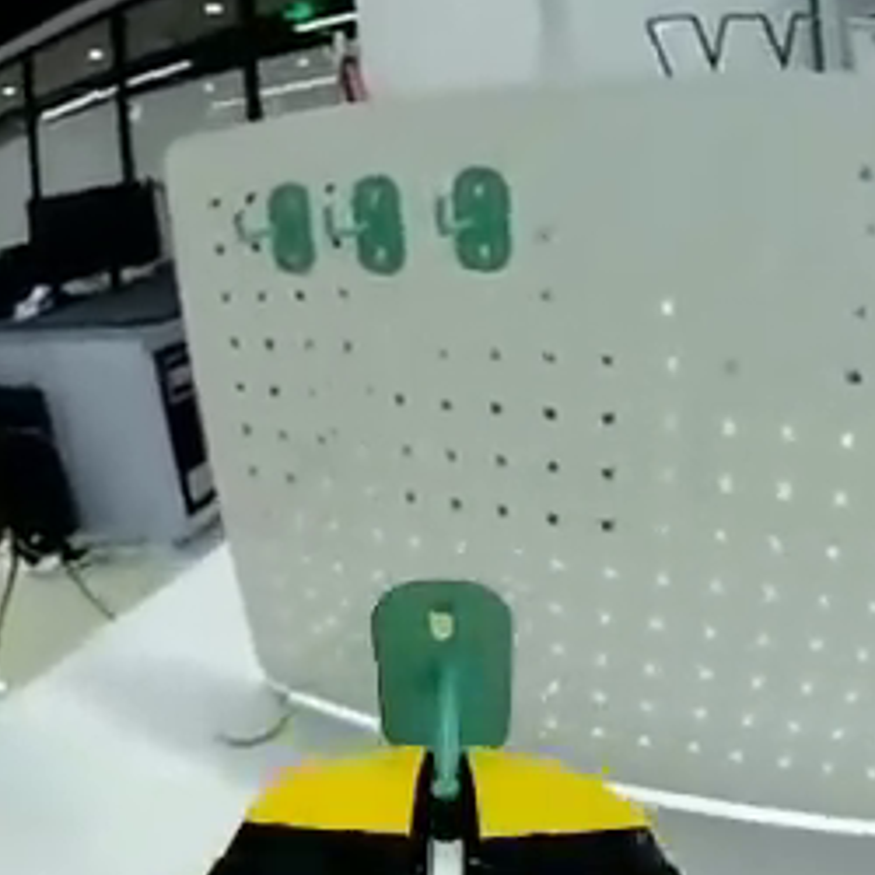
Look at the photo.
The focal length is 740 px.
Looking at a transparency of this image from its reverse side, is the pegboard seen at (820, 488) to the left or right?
left
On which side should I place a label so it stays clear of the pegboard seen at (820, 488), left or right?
left
